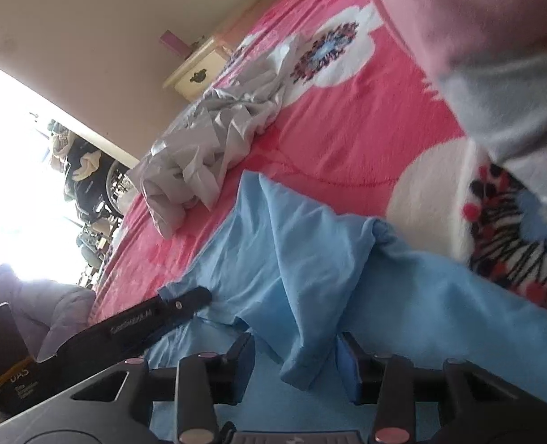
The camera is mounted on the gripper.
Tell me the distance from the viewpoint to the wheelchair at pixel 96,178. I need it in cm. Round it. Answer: 181 cm
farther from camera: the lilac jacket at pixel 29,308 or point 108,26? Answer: Point 108,26
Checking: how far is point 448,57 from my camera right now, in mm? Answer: 81 mm
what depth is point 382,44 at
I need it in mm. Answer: 317 mm
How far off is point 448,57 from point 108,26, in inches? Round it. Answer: 73 in
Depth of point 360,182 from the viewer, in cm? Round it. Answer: 23 cm
